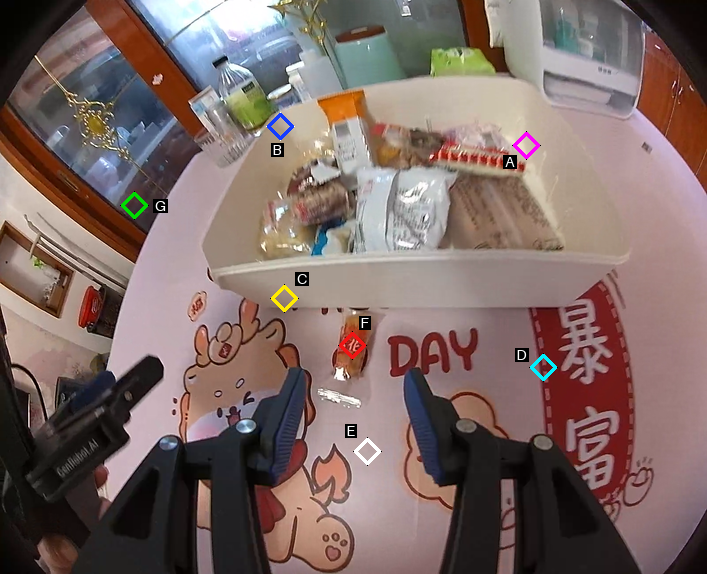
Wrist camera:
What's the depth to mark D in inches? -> The depth is 6.4 inches.
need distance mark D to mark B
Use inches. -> Best guess: 14.9 inches.
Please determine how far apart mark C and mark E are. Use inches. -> Around 5.4 inches, point to point.
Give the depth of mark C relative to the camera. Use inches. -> 8.5 inches or so.
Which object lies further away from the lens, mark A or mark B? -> Mark B.
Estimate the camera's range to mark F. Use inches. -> Approximately 7.7 inches.
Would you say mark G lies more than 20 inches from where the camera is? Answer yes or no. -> yes
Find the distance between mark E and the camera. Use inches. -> Looks like 7.1 inches.
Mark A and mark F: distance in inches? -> I'd say 11.8 inches.
